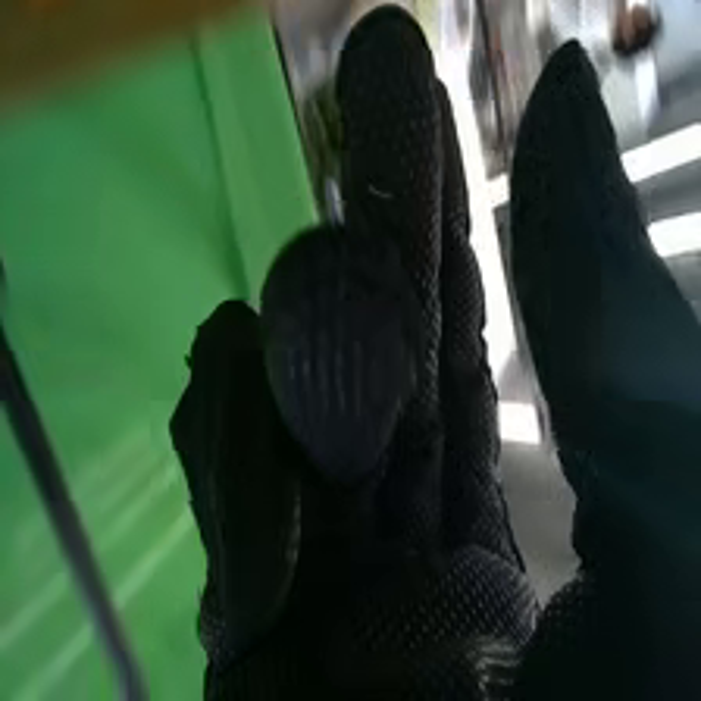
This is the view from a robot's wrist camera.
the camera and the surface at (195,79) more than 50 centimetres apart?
yep

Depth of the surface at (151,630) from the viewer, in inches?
about 42 inches

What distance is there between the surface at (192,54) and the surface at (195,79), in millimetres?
about 45 millimetres

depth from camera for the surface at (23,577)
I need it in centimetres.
about 88 centimetres

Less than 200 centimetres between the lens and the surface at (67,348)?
yep

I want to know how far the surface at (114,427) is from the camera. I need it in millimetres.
about 991 millimetres

